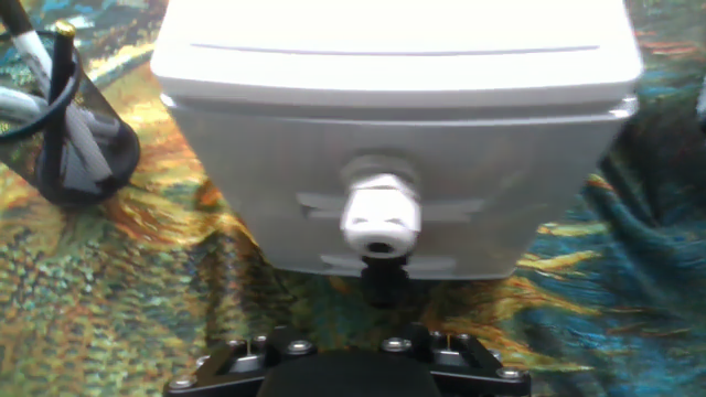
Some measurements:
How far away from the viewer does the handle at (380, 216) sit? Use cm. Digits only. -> 17.8
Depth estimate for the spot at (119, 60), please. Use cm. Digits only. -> 44.4
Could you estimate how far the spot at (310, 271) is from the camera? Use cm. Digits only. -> 34.3
